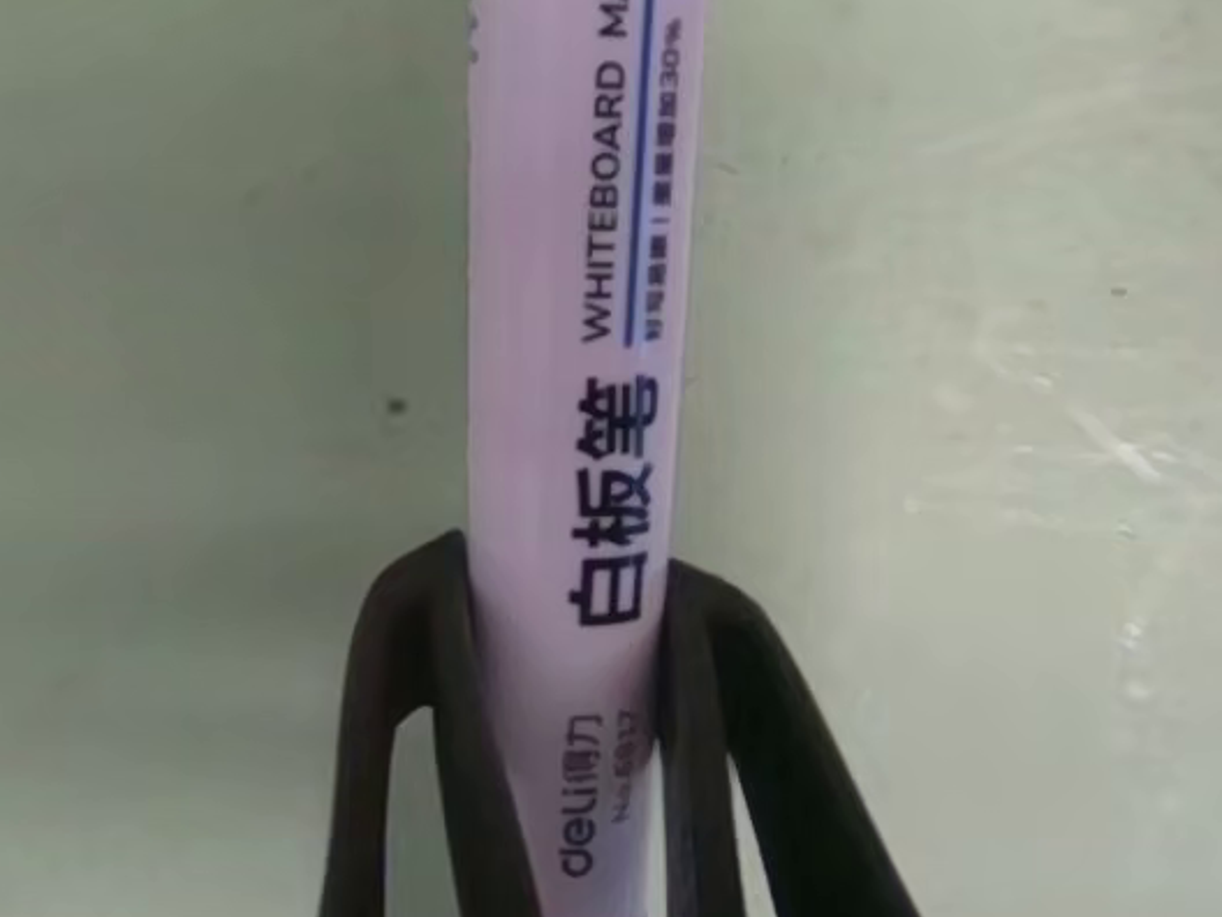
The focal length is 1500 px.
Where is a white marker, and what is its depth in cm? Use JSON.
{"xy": [575, 267], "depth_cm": 11.4}
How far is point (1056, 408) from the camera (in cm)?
14.3
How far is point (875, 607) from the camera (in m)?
0.15
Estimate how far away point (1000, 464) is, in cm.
14.5
